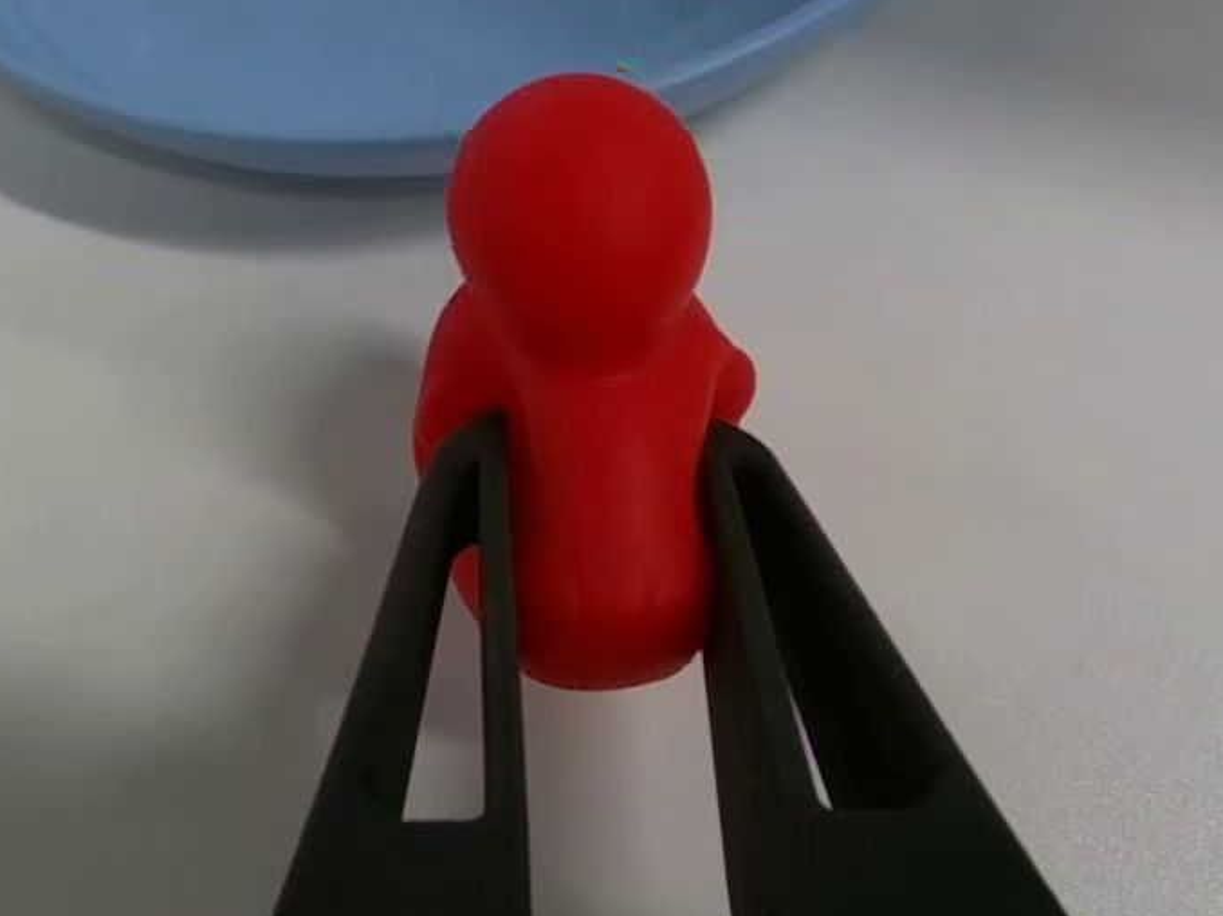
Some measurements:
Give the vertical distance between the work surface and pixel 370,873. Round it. Its height is 7 cm.
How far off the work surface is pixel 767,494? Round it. Its height is 4 cm.
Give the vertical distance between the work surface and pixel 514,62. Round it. It's 0 cm up.
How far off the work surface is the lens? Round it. It's 14 cm up.
